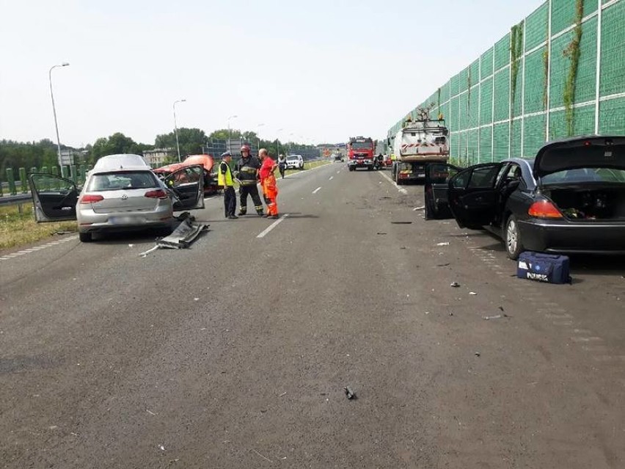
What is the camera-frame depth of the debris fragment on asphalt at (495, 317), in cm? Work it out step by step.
Edge pixels: (483, 318), (507, 315)
True size parallel to the image plane ≈ 24.6 cm
Size in pixels = √((507 - 483)² + (318 - 315)²) = 24 px
Focal length ≈ 600 px
Depth = focal length × true size / size in pixels = 600 × 24.6 / 24 = 615.0 cm
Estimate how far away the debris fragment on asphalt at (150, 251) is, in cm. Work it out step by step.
Edge pixels: (139, 256), (159, 246)
True size parallel to the image plane ≈ 40.3 cm
Size in pixels = √((159 - 139)² + (256 - 246)²) = 22 px
Depth = focal length × true size / size in pixels = 600 × 40.3 / 22 = 1099.1 cm
